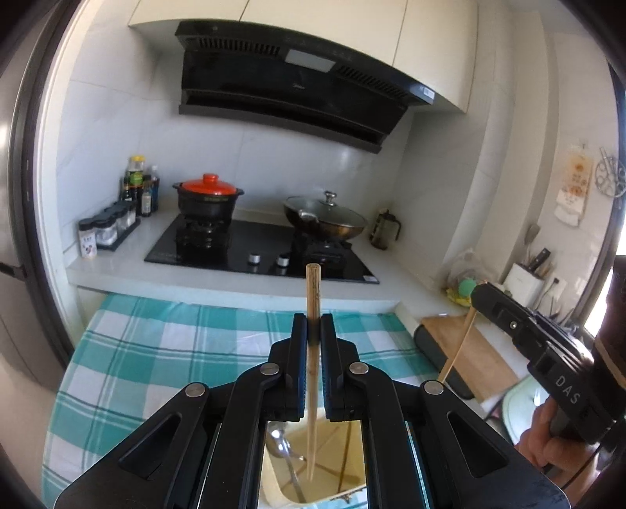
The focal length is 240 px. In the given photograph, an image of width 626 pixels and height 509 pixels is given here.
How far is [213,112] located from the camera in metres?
0.754

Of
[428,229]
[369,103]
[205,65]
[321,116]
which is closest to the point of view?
[205,65]

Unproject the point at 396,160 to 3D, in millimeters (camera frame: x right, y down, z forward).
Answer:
(435, -507, 1115)

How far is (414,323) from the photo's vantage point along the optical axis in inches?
25.67

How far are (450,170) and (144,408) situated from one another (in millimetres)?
1168

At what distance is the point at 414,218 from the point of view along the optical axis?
1012 mm

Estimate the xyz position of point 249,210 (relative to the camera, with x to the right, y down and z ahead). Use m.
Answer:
(-0.281, -0.220, 1.063)

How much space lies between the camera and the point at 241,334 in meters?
0.523

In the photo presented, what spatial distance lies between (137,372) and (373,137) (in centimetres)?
115.3

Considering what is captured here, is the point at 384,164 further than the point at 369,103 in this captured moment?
Yes

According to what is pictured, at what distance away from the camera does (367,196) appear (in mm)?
1168

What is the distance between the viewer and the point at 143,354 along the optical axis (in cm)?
37.6

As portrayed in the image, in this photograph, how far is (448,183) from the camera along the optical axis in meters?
0.817

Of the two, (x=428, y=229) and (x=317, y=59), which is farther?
(x=428, y=229)

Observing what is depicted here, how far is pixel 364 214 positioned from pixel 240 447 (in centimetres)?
122.9

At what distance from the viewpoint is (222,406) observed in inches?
2.49

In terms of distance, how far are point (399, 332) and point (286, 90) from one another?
912 mm

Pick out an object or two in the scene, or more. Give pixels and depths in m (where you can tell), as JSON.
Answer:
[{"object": "red-lidded pot", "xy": [209, 196], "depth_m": 0.669}, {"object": "cream tray", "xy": [282, 488]}, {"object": "teal checked cloth", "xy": [157, 352], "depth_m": 0.396}, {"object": "stove", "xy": [258, 251]}, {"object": "lidded wok", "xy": [325, 219], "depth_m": 0.747}, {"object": "wooden chopstick", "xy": [313, 298]}]
